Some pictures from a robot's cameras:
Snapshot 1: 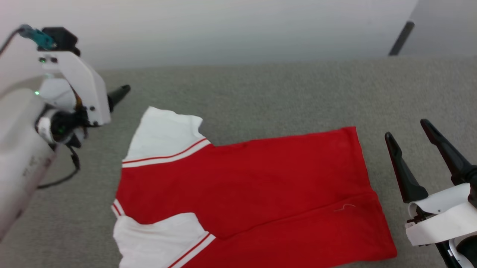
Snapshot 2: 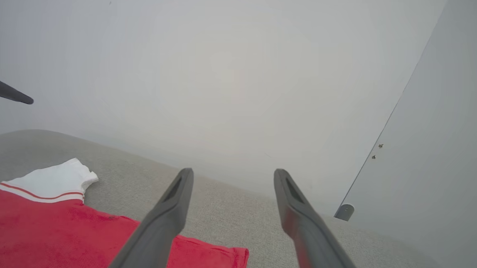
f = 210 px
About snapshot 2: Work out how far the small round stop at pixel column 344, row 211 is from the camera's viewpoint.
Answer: 63.7 centimeters
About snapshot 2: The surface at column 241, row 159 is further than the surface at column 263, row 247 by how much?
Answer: 31.1 centimeters
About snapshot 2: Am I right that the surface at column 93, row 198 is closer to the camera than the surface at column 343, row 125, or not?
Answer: Yes
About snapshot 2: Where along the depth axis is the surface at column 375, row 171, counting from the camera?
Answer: 56.8 centimeters
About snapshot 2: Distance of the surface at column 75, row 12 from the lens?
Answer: 56.5 centimeters
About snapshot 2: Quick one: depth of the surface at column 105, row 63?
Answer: 60.9 centimeters
